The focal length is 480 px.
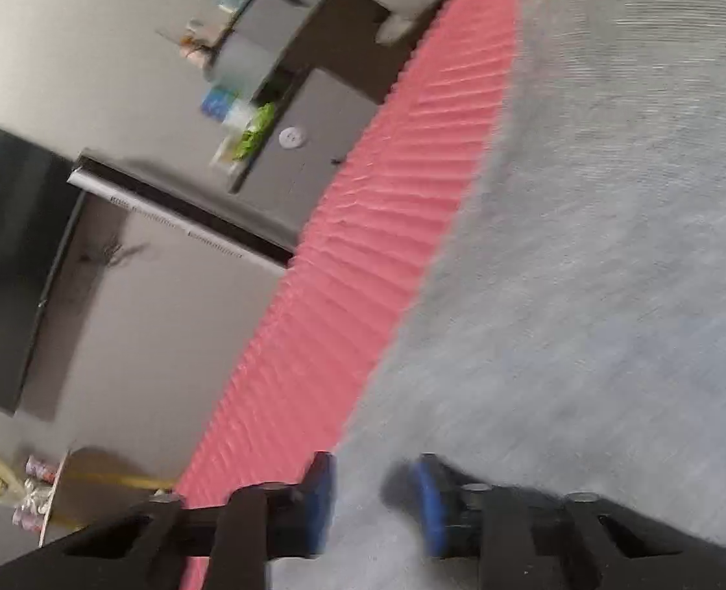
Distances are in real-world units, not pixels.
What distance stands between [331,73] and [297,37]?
0.458 ft

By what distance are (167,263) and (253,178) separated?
62.1cm

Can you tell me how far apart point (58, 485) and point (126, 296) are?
2.459 ft

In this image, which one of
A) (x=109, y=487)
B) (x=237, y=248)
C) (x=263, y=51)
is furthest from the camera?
(x=109, y=487)

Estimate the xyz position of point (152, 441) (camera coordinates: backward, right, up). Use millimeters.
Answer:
(-1824, -883, -583)

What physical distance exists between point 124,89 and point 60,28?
356 millimetres

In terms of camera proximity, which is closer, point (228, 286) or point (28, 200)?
point (28, 200)

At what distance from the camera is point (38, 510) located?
4.511 ft

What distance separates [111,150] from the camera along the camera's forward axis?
1404mm

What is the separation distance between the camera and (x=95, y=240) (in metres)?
1.546

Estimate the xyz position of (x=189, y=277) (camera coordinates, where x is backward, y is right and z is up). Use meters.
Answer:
(-1.704, -0.633, 0.075)

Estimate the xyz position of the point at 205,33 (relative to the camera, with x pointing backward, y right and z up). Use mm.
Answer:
(-1326, -495, 839)

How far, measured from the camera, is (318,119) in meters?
1.236

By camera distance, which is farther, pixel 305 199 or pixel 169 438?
pixel 169 438

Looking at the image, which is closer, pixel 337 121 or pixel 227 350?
pixel 337 121

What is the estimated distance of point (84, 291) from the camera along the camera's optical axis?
1588mm

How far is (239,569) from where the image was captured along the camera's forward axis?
0.062m

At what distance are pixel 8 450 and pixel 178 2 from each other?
1.716m

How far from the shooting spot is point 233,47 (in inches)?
44.77

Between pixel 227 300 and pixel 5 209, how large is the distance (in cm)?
91.7

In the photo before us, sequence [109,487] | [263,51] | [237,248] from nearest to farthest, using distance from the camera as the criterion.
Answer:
[263,51]
[237,248]
[109,487]

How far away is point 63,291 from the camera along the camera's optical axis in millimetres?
1558

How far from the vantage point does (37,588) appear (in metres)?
0.049
